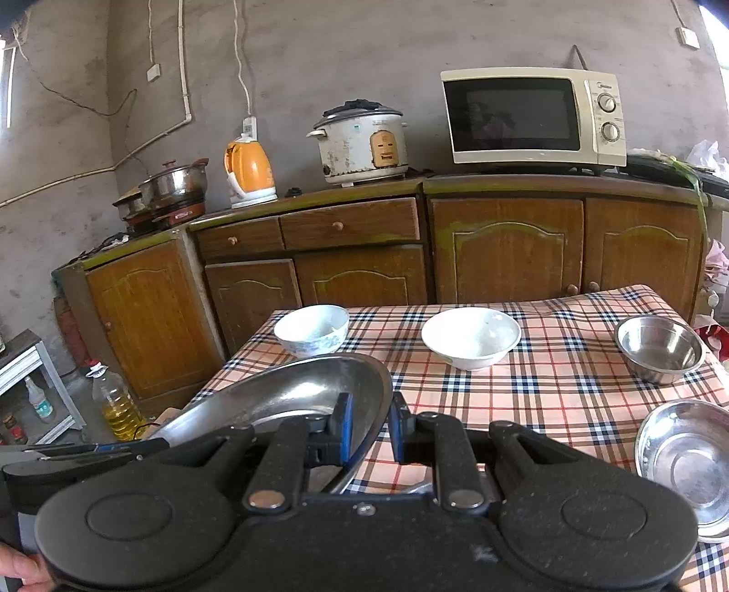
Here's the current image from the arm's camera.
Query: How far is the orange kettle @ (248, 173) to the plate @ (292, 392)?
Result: About 0.999 meters
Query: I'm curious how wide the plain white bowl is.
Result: About 0.151 meters
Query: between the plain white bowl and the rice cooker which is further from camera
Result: The rice cooker
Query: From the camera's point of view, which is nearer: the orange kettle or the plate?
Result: The plate
